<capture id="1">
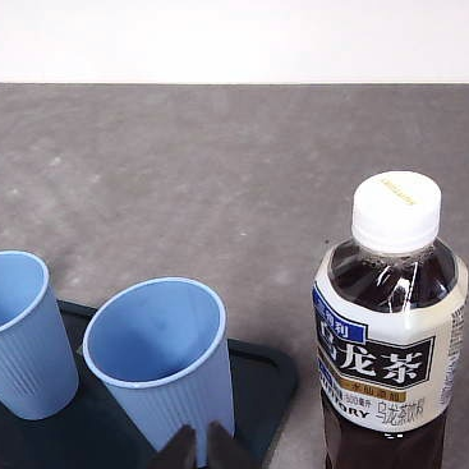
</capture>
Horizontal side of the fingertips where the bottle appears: right
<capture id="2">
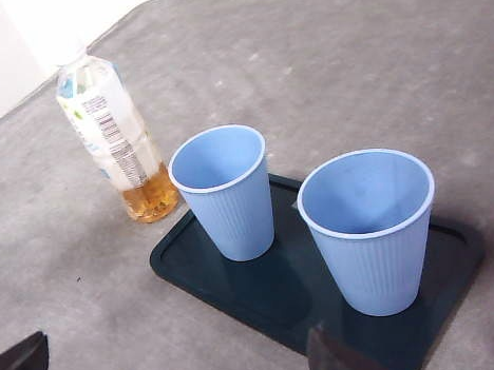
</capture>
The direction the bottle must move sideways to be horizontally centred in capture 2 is right.
